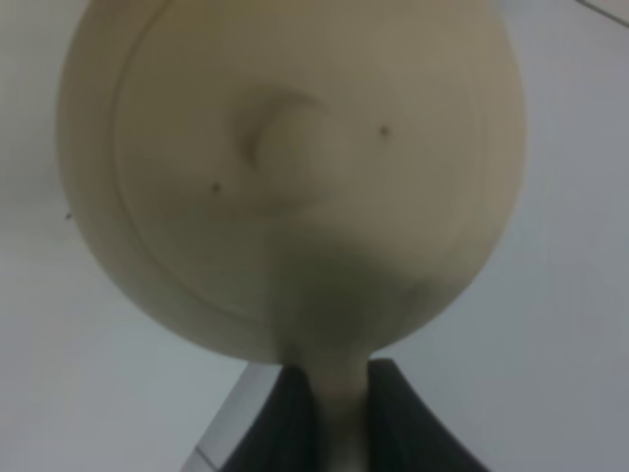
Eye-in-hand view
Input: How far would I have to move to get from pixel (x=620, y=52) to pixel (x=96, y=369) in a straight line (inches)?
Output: That's roughly 12.3 inches.
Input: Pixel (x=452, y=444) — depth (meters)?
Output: Around 0.084 meters.
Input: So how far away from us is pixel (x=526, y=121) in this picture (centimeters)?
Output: I'd say 34.2 centimeters.
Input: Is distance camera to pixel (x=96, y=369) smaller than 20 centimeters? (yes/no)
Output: No.
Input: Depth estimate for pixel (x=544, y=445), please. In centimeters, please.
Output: The camera is 37.8 centimeters from pixel (x=544, y=445).
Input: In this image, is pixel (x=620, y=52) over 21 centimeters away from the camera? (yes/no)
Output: Yes.
